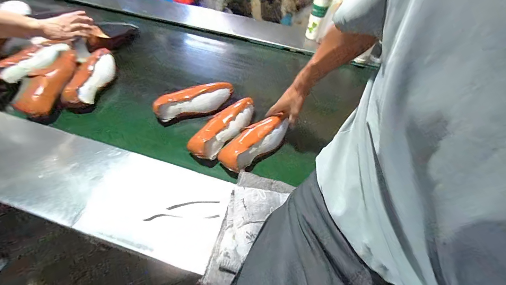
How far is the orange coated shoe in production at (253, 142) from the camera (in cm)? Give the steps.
Edges: (220, 163), (288, 120)
Real size across the line of sight: about 23.7 cm
Size in pixels = sqrt((288 - 220)^2 + (163 - 120)^2) = 80 px
Focal length: about 230 px
Distance = focal length * real size / size in pixels = 230 * 23.7 / 80 = 68.1 cm
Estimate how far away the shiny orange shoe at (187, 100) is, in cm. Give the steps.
Edges: (152, 108), (233, 91)
Real size across the line of sight: about 28.1 cm
Size in pixels = sqrt((233 - 152)^2 + (108 - 91)^2) = 83 px
Distance = focal length * real size / size in pixels = 230 * 28.1 / 83 = 77.9 cm
